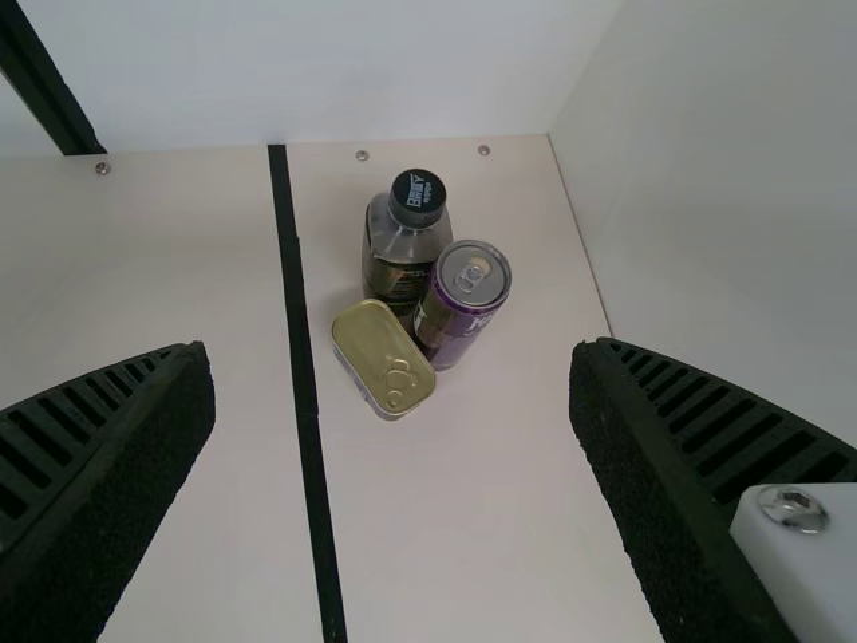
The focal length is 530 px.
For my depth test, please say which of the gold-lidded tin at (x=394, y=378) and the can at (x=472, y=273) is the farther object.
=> It would be the gold-lidded tin.
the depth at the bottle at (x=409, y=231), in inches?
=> Around 15.1 inches.
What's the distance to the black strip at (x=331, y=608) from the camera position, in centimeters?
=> Looks like 40.8 centimeters.
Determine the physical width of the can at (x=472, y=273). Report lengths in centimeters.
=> 5.0 centimeters or so.
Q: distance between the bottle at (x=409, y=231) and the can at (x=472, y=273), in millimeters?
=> ~57 millimeters
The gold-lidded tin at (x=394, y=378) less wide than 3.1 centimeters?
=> no
